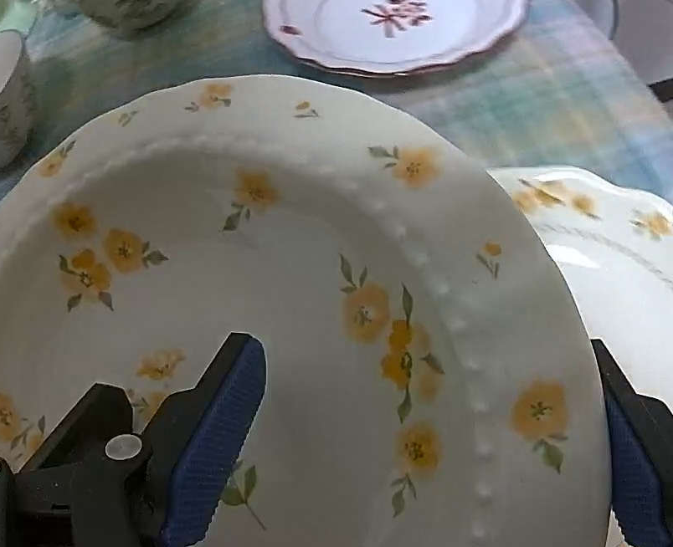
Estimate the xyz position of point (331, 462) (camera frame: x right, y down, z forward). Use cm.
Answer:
(-0.2, 4.8, 12.4)

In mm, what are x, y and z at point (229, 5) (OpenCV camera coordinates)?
(-94, -213, 373)

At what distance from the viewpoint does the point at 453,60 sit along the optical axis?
0.260 m

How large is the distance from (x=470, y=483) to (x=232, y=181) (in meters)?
0.096

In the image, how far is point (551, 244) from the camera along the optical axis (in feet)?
0.738

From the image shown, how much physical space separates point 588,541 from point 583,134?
0.244 metres

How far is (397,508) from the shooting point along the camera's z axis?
0.364 feet

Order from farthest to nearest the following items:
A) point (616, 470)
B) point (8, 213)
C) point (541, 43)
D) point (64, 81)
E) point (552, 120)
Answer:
1. point (64, 81)
2. point (541, 43)
3. point (552, 120)
4. point (8, 213)
5. point (616, 470)

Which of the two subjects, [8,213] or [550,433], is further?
[8,213]

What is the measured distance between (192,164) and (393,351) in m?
0.075

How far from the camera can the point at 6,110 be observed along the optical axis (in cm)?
29.1

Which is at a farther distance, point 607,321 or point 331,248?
point 607,321

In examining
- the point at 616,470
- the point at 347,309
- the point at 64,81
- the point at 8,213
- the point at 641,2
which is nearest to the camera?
the point at 616,470

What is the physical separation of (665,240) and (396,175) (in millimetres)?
157

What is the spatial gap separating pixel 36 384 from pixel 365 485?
11.1 cm

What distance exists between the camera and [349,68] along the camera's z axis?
0.270 metres

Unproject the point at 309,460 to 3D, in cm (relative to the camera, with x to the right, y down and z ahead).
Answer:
(-0.8, 4.8, 12.7)

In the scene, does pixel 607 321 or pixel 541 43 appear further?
pixel 541 43

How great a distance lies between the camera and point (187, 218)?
0.148 metres

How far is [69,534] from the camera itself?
0.238 ft

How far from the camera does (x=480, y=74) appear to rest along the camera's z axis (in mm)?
294

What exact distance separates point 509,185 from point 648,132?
0.115 metres

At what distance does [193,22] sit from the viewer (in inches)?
14.66
